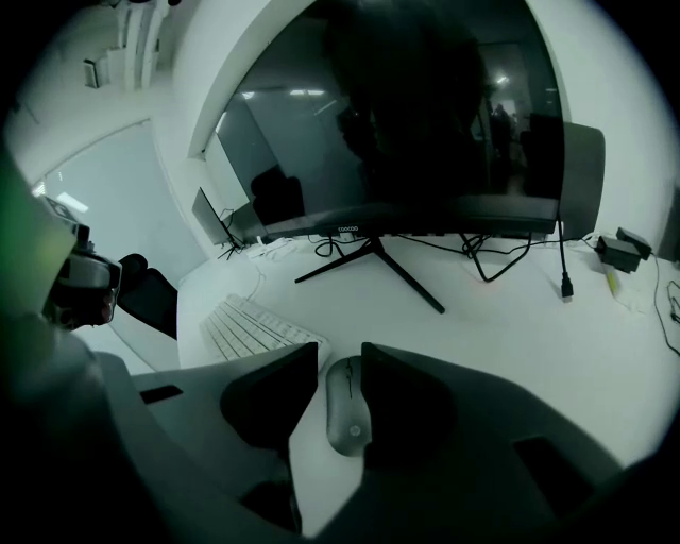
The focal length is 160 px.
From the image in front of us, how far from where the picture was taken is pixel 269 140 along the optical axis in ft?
0.791

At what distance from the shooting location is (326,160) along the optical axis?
0.220m

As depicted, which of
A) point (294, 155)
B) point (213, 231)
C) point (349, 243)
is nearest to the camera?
point (294, 155)

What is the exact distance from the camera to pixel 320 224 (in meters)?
0.322

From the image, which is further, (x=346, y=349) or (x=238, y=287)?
(x=238, y=287)

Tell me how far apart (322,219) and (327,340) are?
0.220 m

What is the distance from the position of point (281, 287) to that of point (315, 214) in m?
0.213

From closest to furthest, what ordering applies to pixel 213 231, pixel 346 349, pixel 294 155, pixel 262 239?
pixel 346 349 → pixel 294 155 → pixel 262 239 → pixel 213 231

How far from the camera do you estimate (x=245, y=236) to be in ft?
3.285

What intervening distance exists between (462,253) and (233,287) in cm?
69.1

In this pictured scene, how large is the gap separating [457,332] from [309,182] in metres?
0.323

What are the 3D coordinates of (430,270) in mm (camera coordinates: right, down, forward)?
(170, 5, 281)

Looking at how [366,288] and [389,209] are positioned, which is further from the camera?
[366,288]

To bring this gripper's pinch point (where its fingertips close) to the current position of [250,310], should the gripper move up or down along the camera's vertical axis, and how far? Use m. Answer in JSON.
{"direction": "down", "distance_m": 0.044}

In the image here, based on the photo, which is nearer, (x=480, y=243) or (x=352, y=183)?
(x=352, y=183)

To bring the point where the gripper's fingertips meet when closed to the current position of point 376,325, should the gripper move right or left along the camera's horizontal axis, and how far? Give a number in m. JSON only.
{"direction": "right", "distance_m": 0.059}

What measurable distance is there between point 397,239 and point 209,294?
71.7 cm

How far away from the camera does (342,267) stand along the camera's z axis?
1.272 feet

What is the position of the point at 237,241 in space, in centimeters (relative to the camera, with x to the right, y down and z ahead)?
(-78.1, -19.9, 109.3)

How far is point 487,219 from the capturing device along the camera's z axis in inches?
6.01

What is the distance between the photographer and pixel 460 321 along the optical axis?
18.2 cm

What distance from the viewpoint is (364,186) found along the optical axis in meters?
0.218

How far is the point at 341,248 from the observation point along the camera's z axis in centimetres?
46.1

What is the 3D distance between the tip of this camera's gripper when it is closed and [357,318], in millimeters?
148

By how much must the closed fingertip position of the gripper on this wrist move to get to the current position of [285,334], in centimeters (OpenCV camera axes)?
(-8.3, 5.5, 13.8)

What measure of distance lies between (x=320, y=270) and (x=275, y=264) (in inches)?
9.58

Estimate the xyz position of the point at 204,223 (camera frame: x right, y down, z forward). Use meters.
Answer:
(-1.026, -0.334, 0.981)
